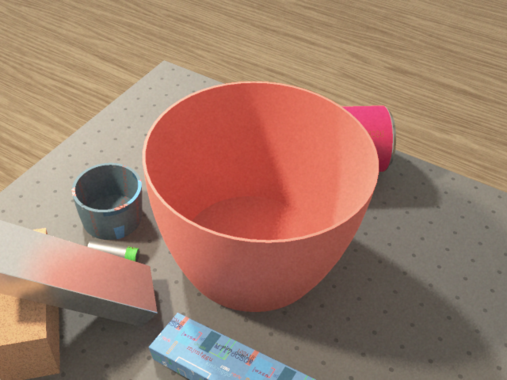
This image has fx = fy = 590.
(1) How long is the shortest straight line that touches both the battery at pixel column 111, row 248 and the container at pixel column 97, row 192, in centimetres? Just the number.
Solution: 0.9
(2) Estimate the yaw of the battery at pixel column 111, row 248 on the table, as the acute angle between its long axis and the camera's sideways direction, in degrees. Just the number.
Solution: 9
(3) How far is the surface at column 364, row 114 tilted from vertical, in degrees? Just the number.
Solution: 89
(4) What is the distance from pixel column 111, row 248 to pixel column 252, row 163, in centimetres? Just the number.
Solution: 17.1
